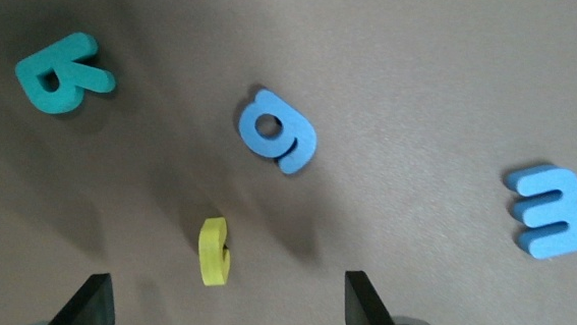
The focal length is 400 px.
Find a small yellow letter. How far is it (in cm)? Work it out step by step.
Pixel: (214, 251)
Opposite edges: (212, 217), (216, 286)
Size in the image = √((216 − 212)² + (286 − 217)²) = 69 px
True size ≈ 2.7 cm
Distance from the camera = focal length × true size / size in the image = 400 × 2.7 / 69 = 15.7 cm
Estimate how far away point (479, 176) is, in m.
0.165
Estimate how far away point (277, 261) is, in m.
0.173
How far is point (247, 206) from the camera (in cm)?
17.0
